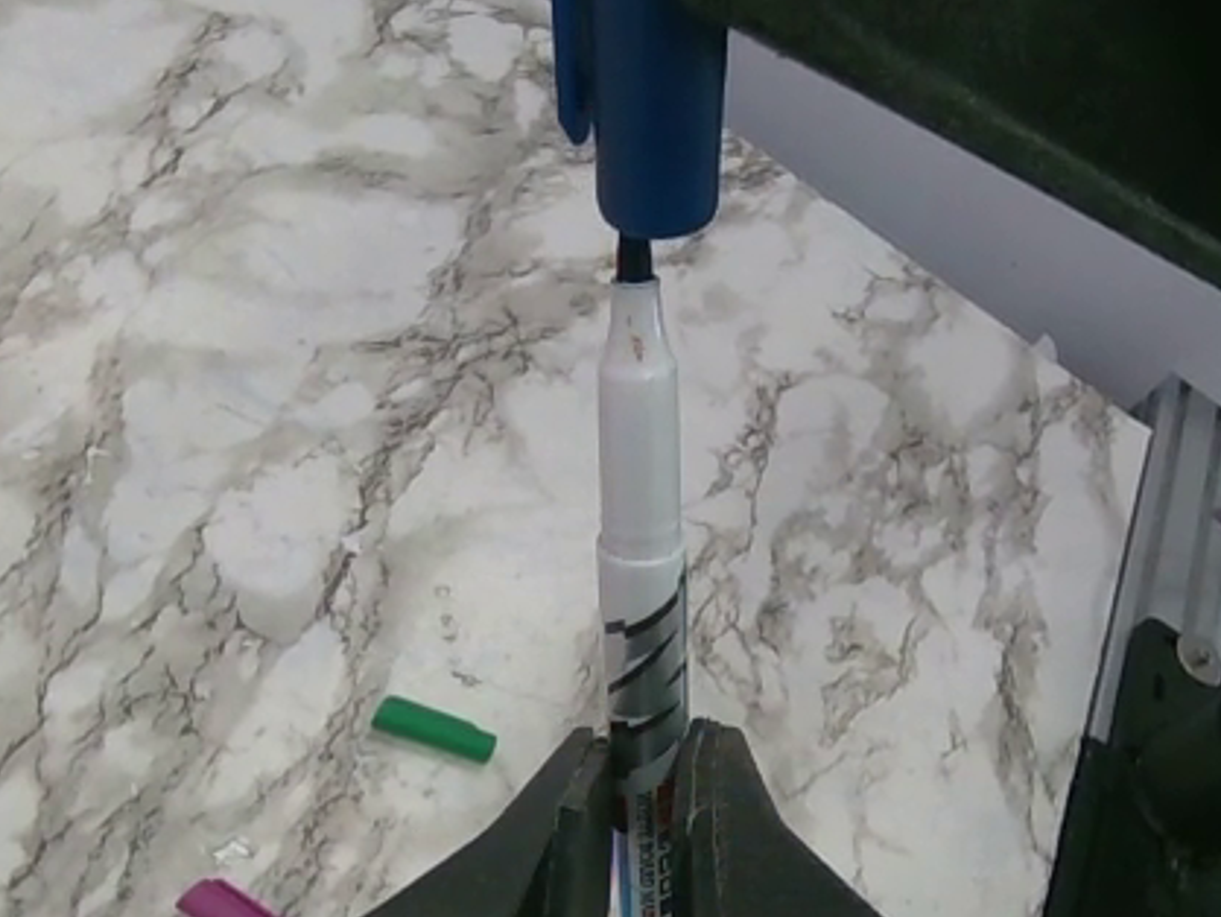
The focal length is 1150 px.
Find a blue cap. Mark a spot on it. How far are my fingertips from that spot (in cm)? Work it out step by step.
Where the fingertips would meet: at (647, 753), depth ≈ 14.9 cm
Blue cap: at (638, 62), depth ≈ 8.9 cm
Ahead = object depth - fingertip depth = 8.9 - 14.9 = -6.0 cm
Right of the fingertips ≈ 0.2 cm
Down from the fingertips ≈ -6.1 cm
Distance = √(ahead² + right² + down²) = √((-6.0)² + 0.2² + (-6.1)²) = 8.6 cm
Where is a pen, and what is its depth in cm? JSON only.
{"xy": [644, 538], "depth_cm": 12.5}
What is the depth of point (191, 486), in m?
0.40
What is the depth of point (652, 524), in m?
0.12
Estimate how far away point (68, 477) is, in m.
0.39
